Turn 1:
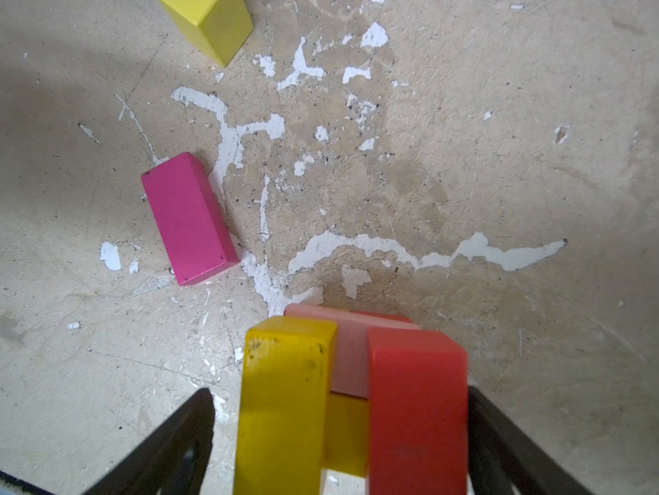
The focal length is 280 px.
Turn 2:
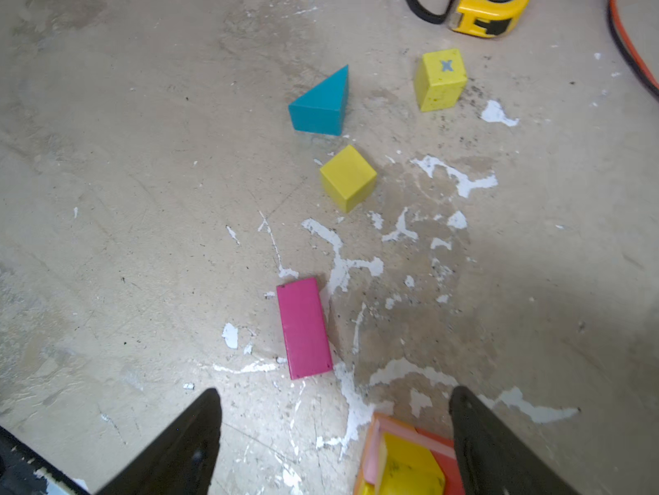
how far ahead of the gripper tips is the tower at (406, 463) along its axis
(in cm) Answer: 1.4
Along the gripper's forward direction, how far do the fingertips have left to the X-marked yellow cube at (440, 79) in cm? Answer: 18.0
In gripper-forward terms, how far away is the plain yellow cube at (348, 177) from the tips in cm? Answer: 13.4
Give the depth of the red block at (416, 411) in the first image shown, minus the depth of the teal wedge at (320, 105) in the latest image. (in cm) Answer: -12.7
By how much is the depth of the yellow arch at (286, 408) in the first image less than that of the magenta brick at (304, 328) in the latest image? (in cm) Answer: 10.3
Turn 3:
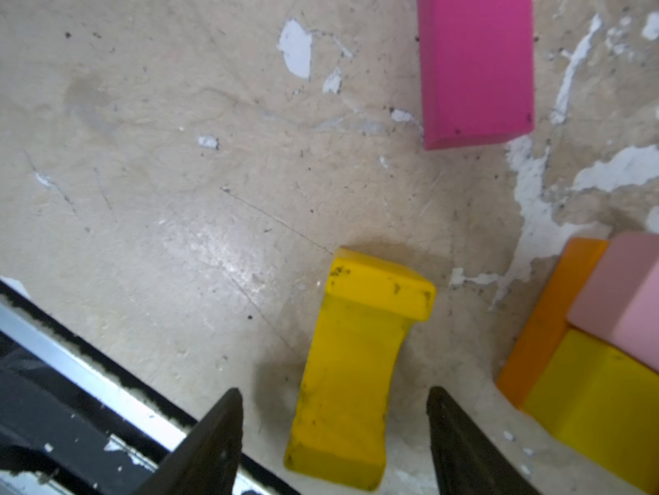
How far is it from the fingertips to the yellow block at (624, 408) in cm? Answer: 8.1
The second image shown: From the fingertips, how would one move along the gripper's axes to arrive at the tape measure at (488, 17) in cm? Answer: right: 13.2 / up: 14.3 / forward: 22.6
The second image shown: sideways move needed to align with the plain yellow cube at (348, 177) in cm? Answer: right: 1.3
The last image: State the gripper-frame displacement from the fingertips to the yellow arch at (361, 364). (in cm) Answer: right: 0.9 / up: 2.0 / back: 0.1
